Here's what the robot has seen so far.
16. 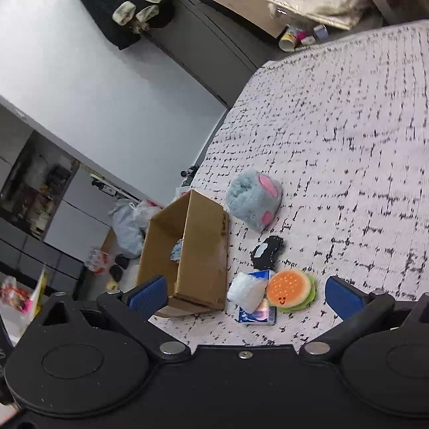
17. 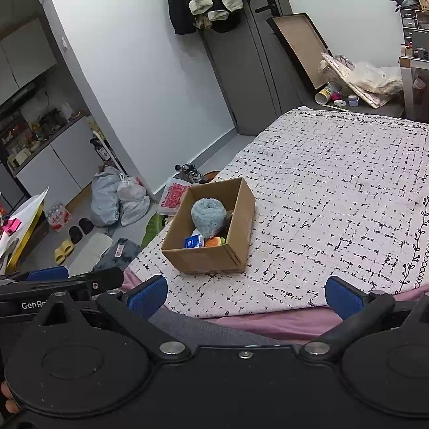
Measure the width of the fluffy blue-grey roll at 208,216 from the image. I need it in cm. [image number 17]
7.6
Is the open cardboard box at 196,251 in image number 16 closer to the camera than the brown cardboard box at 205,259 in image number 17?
Yes.
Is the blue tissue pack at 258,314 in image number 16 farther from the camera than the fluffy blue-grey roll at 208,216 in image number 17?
No.
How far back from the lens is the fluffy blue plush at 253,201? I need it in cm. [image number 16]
35.7
